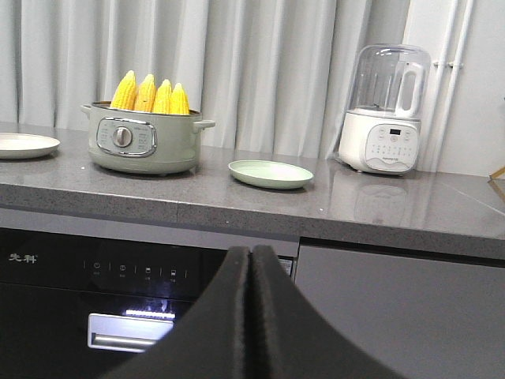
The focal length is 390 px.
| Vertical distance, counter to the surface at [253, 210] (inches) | 0.0 |
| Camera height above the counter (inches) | 8.9 |
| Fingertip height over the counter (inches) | 6.6 |
